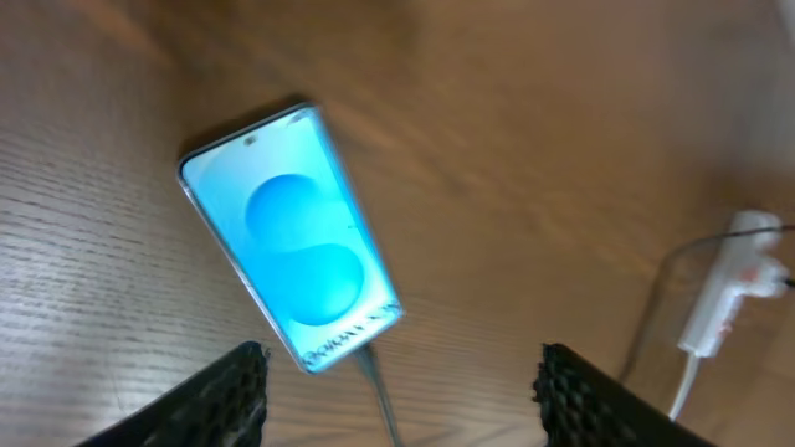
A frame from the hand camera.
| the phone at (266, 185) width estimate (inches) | 2.8 |
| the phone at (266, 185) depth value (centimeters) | 19.8 |
